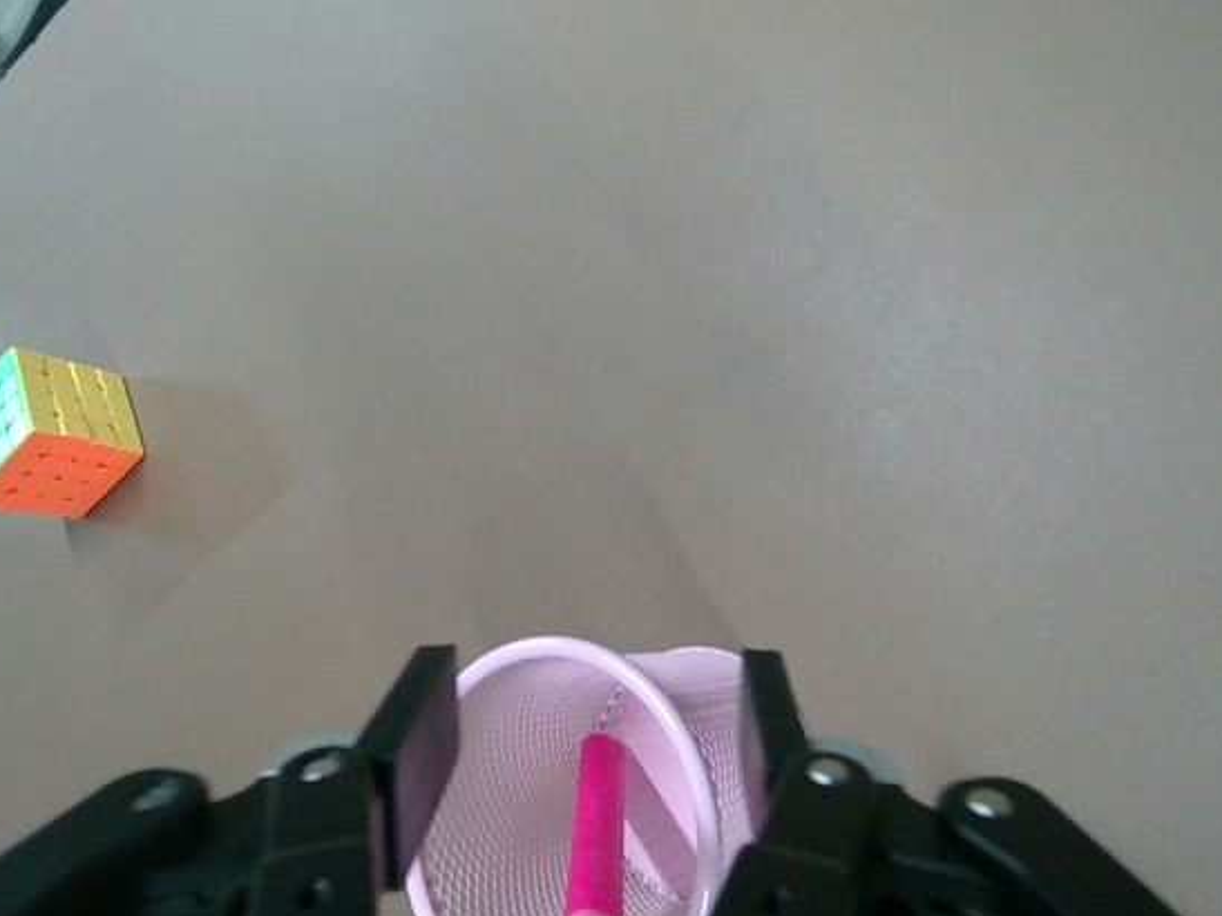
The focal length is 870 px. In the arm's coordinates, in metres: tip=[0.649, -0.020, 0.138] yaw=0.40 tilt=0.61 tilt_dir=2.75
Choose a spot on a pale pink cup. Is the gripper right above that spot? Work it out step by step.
Pale pink cup: at (514, 687)
Spot straight below the gripper: (681, 721)
Offset right in the image ≈ -0.059 m
Offset up in the image ≈ 0.009 m
Image right, in the arm's axes = (cos(yaw), sin(yaw)) = (cos(0.40), sin(0.40)) = (0.921, 0.389)
Image up, in the arm's axes = (-sin(yaw), cos(yaw)) = (-0.389, 0.921)
Move = offset right × image right + offset up × image up = -0.059 × (0.921, 0.389) + 0.009 × (-0.389, 0.921) = (-0.058, -0.015) m
Goal = tip + move = (0.649, -0.020) + (-0.058, -0.015) = (0.591, -0.035) m
Length of the move = √((-0.058)² + (-0.015)²) = 0.060 m
Lined up (within 0.02 m)? 0.060 ≥ 0.02, so no
